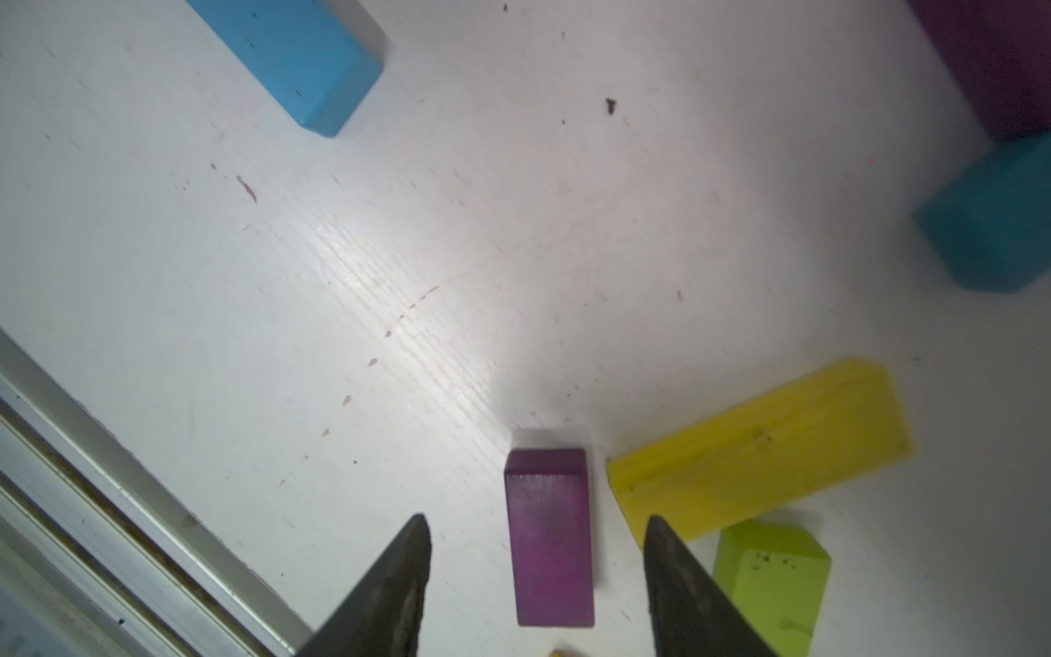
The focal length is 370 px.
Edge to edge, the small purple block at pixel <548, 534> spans 28 mm.
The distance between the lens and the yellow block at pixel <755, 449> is 117 mm.
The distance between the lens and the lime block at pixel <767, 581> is 126 mm.
